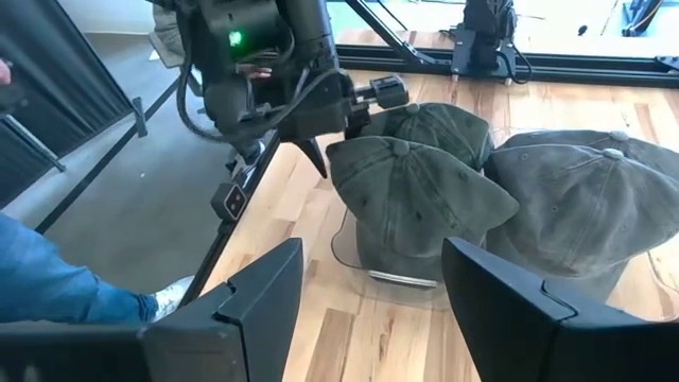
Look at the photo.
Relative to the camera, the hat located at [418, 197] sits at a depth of 32.3 cm.
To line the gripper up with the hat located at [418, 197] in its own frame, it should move 5.8 cm right and 6.5 cm down.
